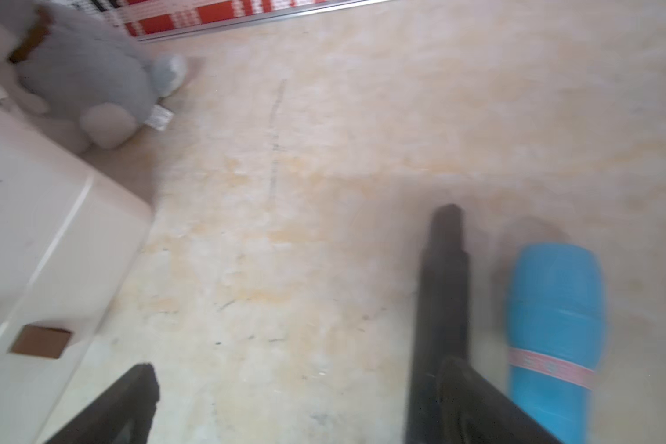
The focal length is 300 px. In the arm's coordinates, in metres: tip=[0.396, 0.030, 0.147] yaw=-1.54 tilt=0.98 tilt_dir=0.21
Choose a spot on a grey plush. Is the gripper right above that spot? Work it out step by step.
Grey plush: at (84, 75)
Going straight down, the gripper lands at: (345, 390)
Gap right in the image ~ -0.243 m
Gap up in the image ~ 0.272 m
Image right, in the arm's axes = (cos(yaw), sin(yaw)) = (cos(-1.54), sin(-1.54)) = (0.031, -1.000)
Image up, in the arm's axes = (-sin(yaw), cos(yaw)) = (1.000, 0.031)
Move = gap right * image right + gap up * image up = -0.243 * (0.031, -1.000) + 0.272 * (1.000, 0.031) = (0.264, 0.251) m
Goal = tip + move = (0.396, 0.030) + (0.264, 0.251) = (0.660, 0.281) m
Distance to move = sqrt(0.264**2 + 0.251**2) = 0.364 m
Lined up (within 0.02 m)? 0.364 >= 0.02, so no
